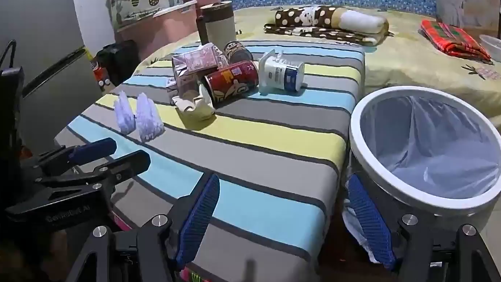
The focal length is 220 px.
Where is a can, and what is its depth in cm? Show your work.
Location: (237, 78)
Opposite edges: (226, 67), (238, 95)
Size in pixels = √((238 − 226)² + (95 − 67)²) = 30 px
Actual size ≈ 4.9 cm
Distance from the camera = focal length × actual size / size in pixels = 220 × 4.9 / 30 = 35.9 cm
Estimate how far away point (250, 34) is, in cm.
96.2
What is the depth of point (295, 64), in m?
0.340
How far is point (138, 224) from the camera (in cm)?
17.5
